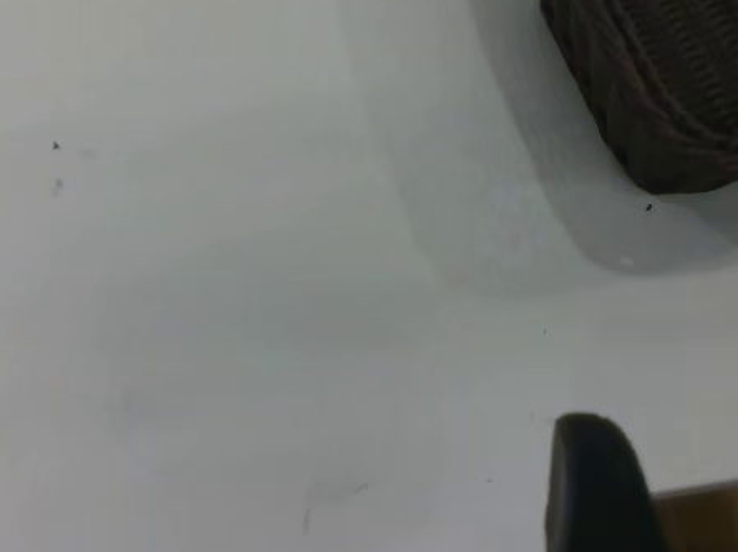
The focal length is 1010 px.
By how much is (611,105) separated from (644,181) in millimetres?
41

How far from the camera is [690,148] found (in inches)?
14.70

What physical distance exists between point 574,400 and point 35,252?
246mm

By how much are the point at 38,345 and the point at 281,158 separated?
13.8 cm

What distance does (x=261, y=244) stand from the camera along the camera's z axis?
46.2cm

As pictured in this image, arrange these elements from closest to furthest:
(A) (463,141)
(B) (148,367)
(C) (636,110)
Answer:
(C) (636,110)
(B) (148,367)
(A) (463,141)

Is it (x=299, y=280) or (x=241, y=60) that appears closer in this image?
(x=299, y=280)

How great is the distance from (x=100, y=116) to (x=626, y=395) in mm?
276

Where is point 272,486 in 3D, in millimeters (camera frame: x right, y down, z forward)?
(-39, 86, 416)

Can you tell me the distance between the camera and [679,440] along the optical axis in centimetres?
42.5

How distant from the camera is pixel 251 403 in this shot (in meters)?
0.431

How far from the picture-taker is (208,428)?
42.6cm

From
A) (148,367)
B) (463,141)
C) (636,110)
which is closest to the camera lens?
(636,110)

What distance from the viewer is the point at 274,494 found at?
41.5 centimetres

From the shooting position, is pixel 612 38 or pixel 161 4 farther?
pixel 161 4

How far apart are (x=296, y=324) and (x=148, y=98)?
140mm

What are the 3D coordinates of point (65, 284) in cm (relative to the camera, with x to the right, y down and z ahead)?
(-13.4, 0.4, 45.3)

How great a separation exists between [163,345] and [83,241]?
0.211ft

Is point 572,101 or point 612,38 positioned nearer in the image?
point 612,38

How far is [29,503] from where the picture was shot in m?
0.414

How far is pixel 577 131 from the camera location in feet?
1.603

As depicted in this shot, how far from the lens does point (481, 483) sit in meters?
0.417

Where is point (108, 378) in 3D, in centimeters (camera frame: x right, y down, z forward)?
(-11.0, 4.4, 43.5)
